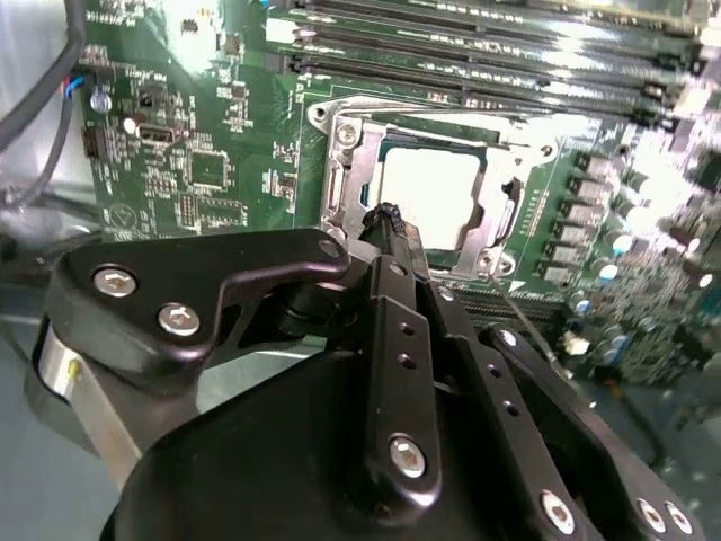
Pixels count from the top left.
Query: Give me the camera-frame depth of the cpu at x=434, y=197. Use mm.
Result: The camera is 188 millimetres from the cpu at x=434, y=197.
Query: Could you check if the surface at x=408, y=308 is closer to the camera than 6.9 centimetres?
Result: no
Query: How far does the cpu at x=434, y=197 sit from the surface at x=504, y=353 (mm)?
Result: It's about 90 millimetres.
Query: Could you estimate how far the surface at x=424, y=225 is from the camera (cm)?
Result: Close to 19.5 centimetres.
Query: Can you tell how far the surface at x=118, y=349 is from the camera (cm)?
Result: That's 6.8 centimetres.
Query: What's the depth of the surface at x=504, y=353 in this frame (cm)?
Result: Roughly 11.5 centimetres from the viewpoint.
